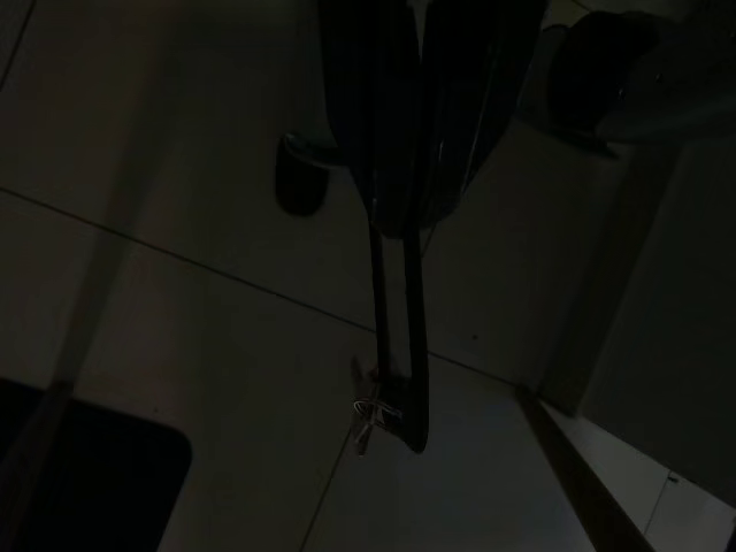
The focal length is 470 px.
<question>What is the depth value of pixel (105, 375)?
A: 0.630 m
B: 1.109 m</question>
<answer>A</answer>
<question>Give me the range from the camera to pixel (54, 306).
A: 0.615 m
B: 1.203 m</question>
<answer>A</answer>
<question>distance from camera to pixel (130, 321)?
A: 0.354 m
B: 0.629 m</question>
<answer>B</answer>
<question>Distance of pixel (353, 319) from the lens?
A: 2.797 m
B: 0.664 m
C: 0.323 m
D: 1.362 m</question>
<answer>B</answer>
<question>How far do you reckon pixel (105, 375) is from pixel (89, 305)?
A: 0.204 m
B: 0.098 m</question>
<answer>B</answer>
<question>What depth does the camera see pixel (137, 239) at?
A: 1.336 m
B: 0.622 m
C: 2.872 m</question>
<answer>B</answer>
